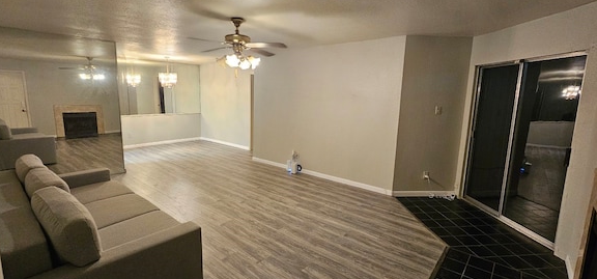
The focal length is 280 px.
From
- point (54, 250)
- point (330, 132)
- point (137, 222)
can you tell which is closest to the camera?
point (54, 250)

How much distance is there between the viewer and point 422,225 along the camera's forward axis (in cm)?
325

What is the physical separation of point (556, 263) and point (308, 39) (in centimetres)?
406

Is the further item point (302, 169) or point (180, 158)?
point (180, 158)

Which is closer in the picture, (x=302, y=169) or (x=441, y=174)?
(x=441, y=174)

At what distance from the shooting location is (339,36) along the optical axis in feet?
13.4

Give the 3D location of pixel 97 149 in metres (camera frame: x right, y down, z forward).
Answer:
(-3.68, 0.19, 5.22)

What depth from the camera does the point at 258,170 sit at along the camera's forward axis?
18.2ft

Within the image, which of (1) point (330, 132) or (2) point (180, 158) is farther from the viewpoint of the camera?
(2) point (180, 158)

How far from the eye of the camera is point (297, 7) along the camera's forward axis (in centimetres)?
281

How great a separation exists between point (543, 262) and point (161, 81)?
810 cm

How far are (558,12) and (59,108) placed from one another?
6.77 meters

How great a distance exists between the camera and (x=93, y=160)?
16.8 feet

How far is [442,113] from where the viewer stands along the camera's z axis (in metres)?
4.02

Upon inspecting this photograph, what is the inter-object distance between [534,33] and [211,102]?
7630mm

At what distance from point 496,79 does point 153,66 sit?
8.23 m

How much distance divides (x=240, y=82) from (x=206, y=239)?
5.26m

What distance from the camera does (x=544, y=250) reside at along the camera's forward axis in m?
2.72

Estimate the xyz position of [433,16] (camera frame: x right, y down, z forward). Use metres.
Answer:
(1.47, -1.33, 2.92)

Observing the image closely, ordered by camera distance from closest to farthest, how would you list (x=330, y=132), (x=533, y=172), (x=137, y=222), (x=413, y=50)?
1. (x=137, y=222)
2. (x=533, y=172)
3. (x=413, y=50)
4. (x=330, y=132)

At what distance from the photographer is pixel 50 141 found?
459 cm

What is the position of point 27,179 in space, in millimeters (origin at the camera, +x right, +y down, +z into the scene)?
(-2236, 335, 2368)

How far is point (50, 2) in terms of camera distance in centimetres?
291
